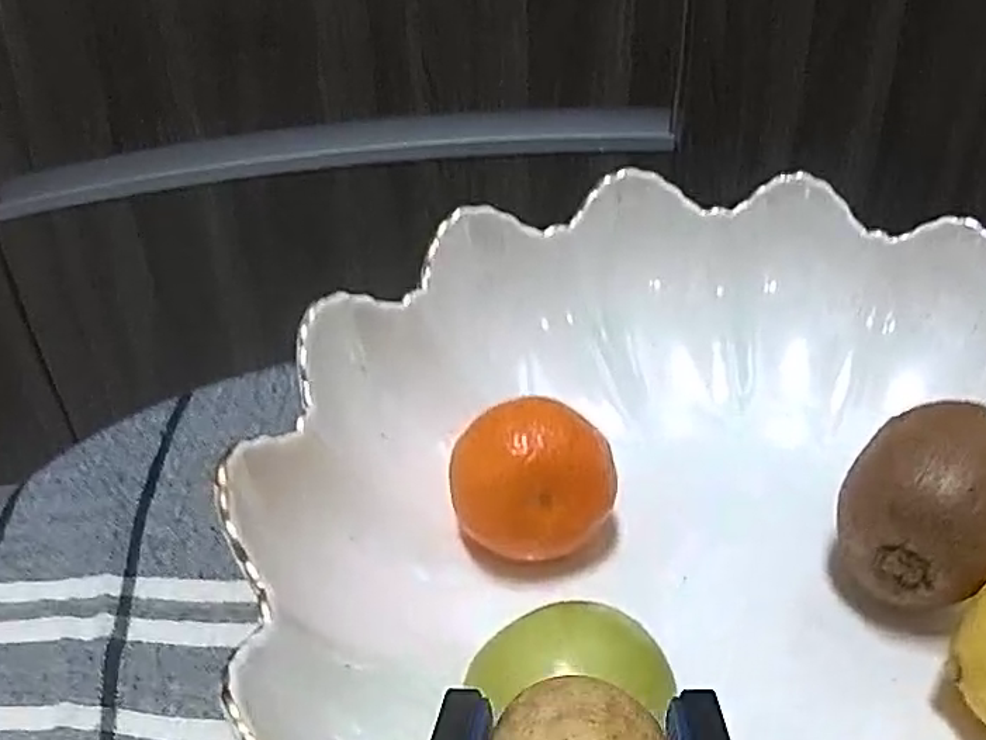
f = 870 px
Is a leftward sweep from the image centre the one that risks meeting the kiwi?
no
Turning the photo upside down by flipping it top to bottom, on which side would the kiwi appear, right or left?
right
